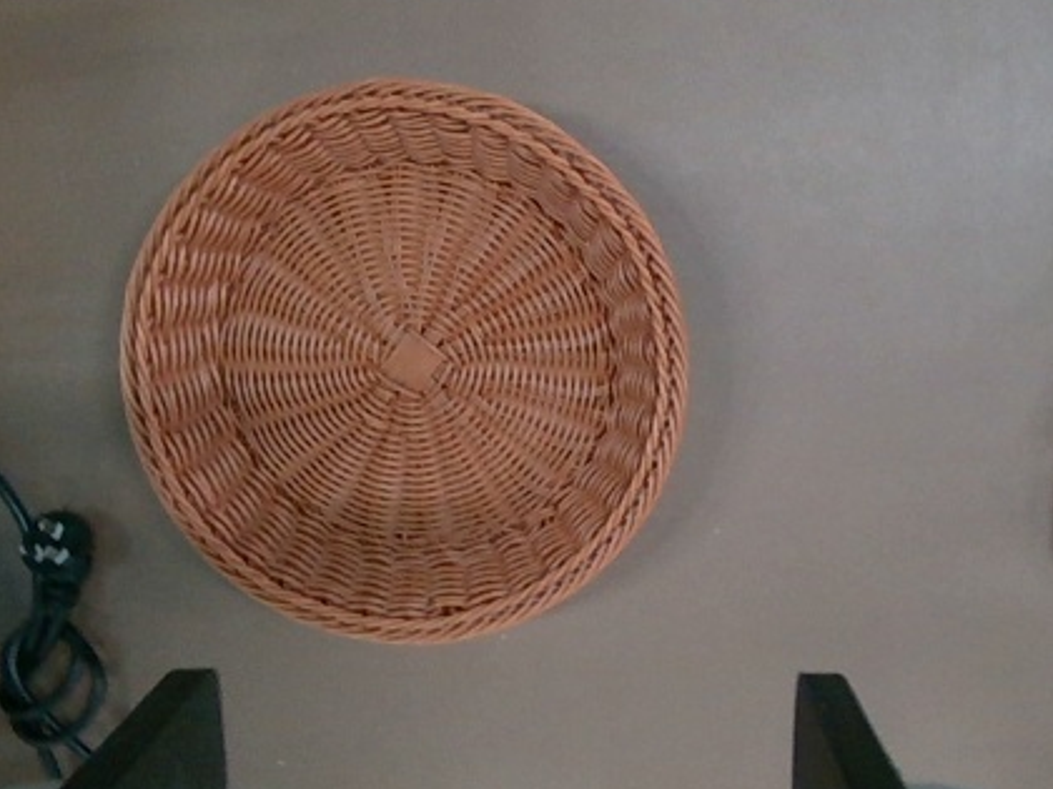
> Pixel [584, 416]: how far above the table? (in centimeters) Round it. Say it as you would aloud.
two centimetres
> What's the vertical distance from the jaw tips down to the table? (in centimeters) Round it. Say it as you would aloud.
forty centimetres
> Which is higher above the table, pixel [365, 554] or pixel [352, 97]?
pixel [352, 97]
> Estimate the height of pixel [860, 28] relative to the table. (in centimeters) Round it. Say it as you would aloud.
zero centimetres
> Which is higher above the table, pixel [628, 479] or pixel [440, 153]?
pixel [628, 479]
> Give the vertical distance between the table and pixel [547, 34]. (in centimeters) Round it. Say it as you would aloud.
zero centimetres
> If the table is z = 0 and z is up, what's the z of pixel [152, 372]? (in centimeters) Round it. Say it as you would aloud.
five centimetres
